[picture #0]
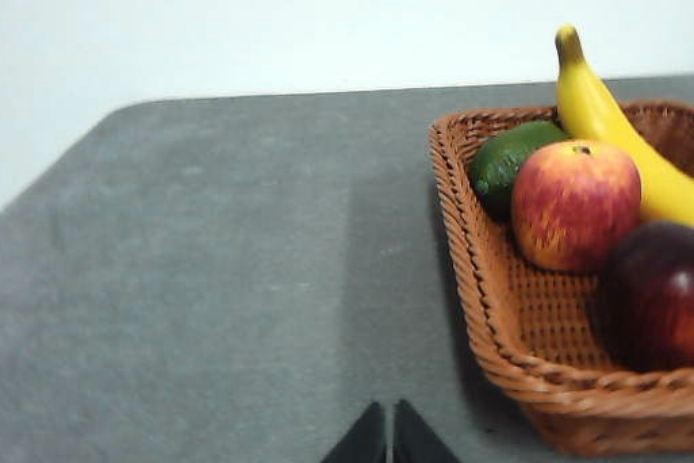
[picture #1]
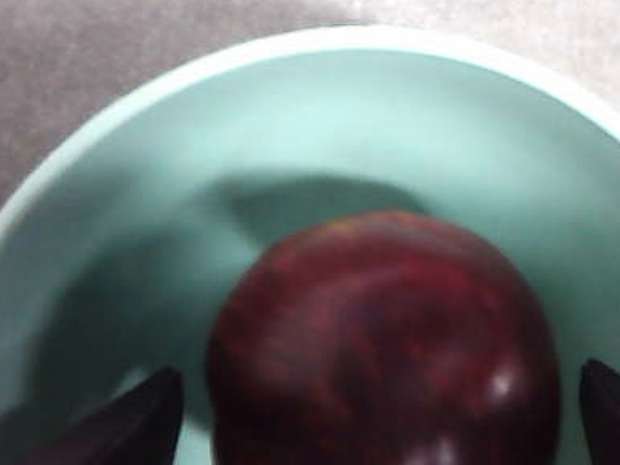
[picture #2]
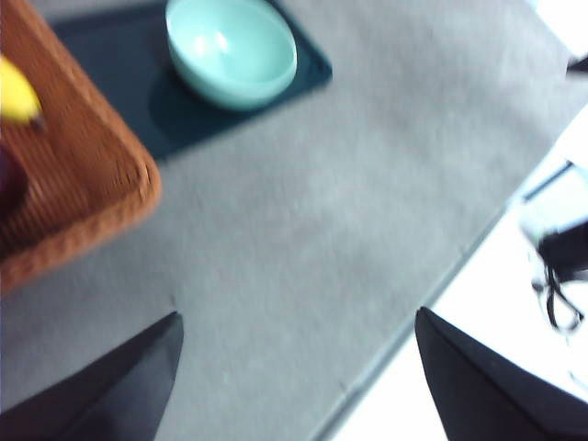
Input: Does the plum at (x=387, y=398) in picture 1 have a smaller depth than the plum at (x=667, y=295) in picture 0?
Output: Yes
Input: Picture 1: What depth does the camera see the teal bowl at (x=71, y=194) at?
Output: 11 cm
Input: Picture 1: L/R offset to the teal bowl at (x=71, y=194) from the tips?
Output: Left by 5 cm
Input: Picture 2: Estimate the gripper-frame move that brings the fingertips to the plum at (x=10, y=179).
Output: Left by 18 cm, up by 1 cm and forward by 14 cm
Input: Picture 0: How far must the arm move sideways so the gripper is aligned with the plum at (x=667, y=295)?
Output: Right by 11 cm
